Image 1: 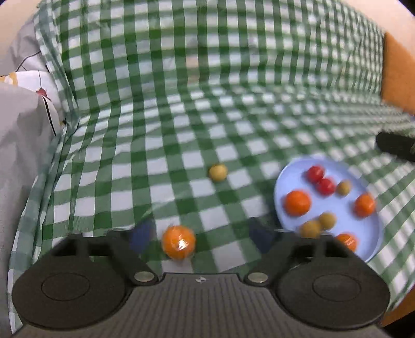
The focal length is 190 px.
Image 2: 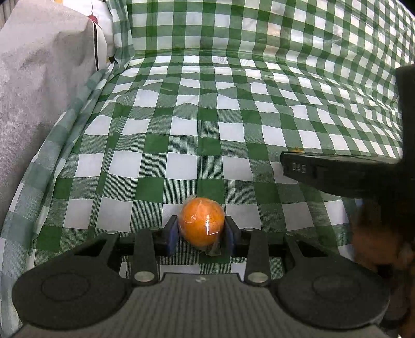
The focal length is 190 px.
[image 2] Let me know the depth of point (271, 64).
Depth: 379 millimeters.
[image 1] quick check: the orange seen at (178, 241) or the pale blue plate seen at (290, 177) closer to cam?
That's the orange.
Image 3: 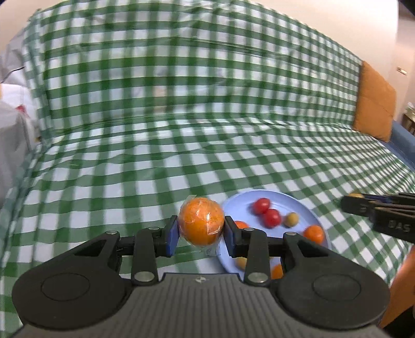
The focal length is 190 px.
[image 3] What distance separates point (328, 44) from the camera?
Estimated at 590 millimeters.
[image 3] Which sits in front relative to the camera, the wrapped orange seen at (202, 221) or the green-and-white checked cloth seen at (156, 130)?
Looks like the wrapped orange.
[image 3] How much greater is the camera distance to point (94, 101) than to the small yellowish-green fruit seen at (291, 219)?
My estimate is 140 millimeters.
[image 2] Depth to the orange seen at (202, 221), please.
Maybe 131 millimeters.
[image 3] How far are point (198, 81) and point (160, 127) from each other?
approx 182 millimeters
